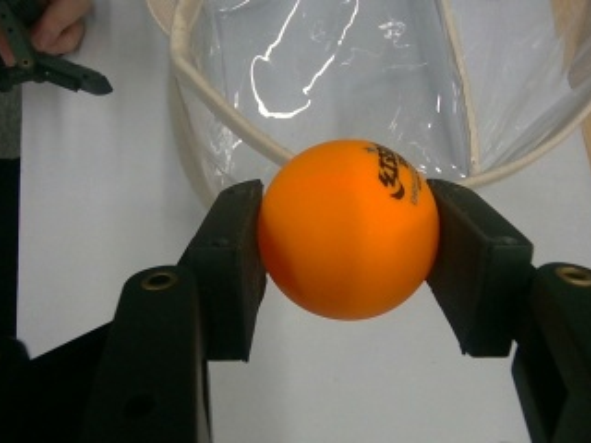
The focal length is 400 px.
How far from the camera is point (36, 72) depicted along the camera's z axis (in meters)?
0.274

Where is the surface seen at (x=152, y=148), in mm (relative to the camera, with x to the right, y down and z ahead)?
(-123, -63, 354)

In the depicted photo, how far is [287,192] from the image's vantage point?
91mm

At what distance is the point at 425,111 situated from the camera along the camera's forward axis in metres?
0.355

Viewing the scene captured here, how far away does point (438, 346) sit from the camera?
1.043 feet

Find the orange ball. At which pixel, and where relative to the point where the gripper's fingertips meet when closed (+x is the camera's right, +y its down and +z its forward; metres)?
(348, 227), offset (-0.003, -0.005, -0.029)

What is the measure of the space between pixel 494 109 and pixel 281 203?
335 millimetres

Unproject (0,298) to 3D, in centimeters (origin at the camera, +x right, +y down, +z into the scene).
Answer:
(-30.8, 8.0, 43.4)

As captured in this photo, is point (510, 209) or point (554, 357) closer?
point (554, 357)

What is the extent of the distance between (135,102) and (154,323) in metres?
0.345

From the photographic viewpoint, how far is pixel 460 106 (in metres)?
0.355

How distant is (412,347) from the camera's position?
318mm

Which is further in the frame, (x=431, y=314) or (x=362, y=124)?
(x=362, y=124)

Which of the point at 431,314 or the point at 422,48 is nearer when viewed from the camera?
the point at 431,314

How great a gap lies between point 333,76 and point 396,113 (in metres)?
0.066

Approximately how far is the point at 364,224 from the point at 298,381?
26.5 centimetres

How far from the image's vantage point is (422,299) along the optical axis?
325 mm

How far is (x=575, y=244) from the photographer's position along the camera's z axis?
1.080 feet
